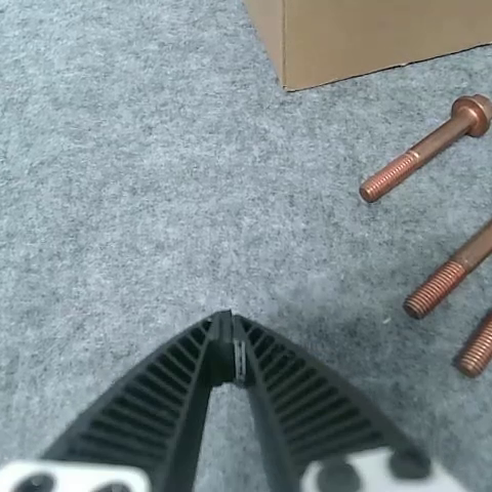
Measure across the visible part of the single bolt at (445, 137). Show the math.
Actual size ~ 7.0 cm
Edge pixels: (374, 201), (488, 100)
Size in pixels = sqrt((488 - 374)**2 + (201 - 100)**2) = 152 px
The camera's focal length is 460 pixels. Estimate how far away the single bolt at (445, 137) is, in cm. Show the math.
Depth = focal length * actual size / size in pixels = 460 * 7.0 / 152 = 21.2 cm
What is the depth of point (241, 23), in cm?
27.5
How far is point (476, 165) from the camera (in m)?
0.217
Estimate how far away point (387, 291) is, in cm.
18.9
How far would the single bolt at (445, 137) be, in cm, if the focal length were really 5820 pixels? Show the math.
Depth = focal length * actual size / size in pixels = 5820 * 7.0 / 152 = 268.0 cm
